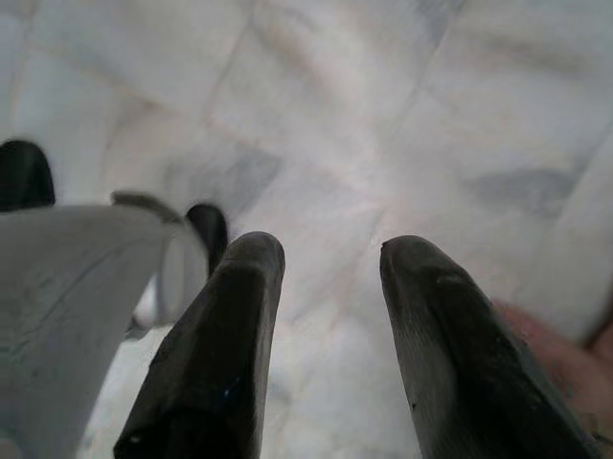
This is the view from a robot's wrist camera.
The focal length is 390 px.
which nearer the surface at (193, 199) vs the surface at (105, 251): the surface at (105, 251)
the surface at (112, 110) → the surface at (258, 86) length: 222 millimeters
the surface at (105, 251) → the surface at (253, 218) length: 445 millimeters
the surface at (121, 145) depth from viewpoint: 595 millimeters
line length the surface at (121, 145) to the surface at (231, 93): 187 millimeters
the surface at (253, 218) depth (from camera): 635 millimeters
